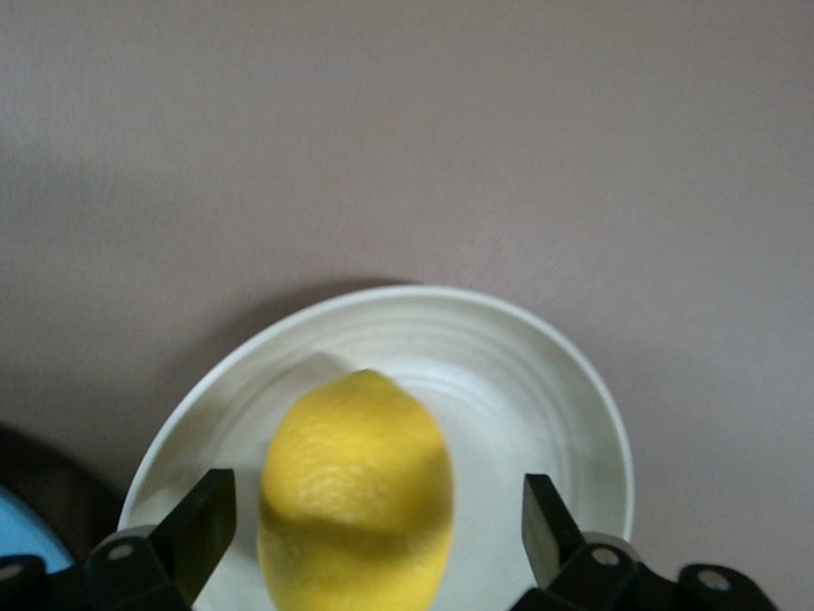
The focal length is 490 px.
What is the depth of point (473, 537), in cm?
20.5
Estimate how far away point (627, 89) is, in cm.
21.1
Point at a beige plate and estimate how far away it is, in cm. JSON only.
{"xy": [560, 406], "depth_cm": 19.8}
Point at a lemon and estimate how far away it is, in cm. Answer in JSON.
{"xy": [355, 490], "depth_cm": 13.6}
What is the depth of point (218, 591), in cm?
17.4
